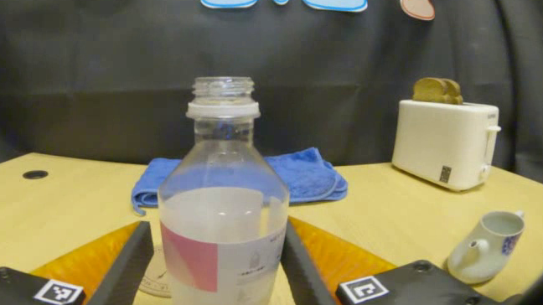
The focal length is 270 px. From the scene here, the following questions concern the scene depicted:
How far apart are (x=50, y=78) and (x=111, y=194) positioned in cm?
35.6

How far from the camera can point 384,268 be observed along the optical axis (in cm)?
9.8

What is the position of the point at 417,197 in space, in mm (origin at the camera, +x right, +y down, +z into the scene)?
(269, 102, 431)

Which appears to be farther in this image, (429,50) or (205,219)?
(429,50)

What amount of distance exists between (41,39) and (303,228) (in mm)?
683

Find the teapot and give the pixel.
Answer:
[484,245]

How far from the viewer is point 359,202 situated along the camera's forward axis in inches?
17.09

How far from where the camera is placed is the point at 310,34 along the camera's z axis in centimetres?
50.8

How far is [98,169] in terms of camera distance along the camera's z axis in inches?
19.82

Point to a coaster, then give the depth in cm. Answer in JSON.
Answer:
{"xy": [155, 283], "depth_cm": 21.8}

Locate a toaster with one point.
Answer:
(447, 144)

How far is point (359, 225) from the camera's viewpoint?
1.173 ft

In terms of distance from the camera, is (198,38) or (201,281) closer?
(201,281)

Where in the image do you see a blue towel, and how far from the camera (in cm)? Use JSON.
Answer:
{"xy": [311, 178], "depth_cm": 47.0}

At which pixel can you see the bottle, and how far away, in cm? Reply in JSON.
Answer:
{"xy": [222, 235], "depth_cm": 10.6}

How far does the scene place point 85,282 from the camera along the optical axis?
0.246ft

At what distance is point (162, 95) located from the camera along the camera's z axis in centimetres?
49.2

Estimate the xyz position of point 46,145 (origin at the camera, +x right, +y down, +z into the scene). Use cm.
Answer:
(-55.2, 0.6, 49.6)

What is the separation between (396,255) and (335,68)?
1.424 ft

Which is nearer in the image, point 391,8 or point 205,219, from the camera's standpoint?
point 205,219

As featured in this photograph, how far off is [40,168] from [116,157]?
19.7 centimetres

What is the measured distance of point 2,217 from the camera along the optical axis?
237mm
